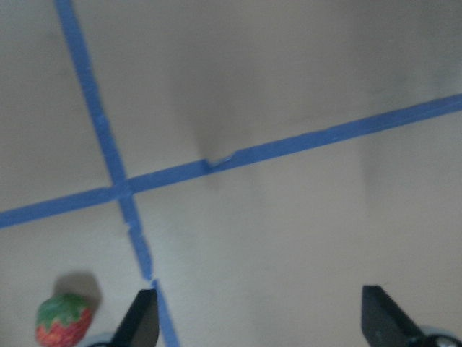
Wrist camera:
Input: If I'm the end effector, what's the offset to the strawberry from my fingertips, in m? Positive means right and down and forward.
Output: -0.111, +0.028, +0.032
